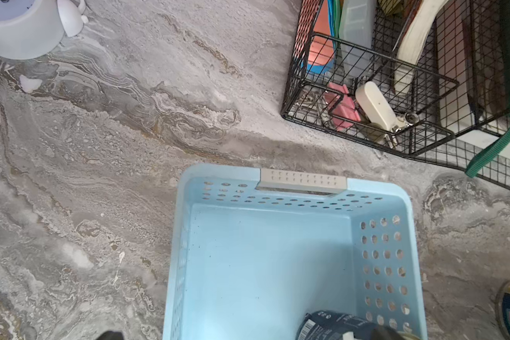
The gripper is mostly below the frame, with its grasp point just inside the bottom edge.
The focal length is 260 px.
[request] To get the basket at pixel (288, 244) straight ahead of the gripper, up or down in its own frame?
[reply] down
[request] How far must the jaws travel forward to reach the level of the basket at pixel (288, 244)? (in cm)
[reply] 17
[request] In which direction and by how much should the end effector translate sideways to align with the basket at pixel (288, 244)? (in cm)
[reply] right: 5
